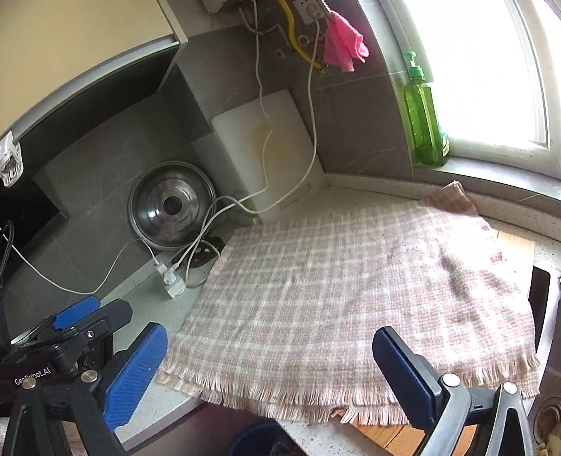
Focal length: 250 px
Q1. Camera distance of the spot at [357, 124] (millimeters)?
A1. 657mm

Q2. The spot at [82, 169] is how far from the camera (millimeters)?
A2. 650mm

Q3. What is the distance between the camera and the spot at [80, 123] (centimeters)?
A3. 50.9cm

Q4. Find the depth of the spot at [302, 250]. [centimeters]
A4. 61.8cm

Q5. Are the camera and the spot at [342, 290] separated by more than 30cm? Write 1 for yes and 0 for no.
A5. 1

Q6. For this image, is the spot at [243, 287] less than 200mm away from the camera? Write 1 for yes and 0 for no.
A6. 0

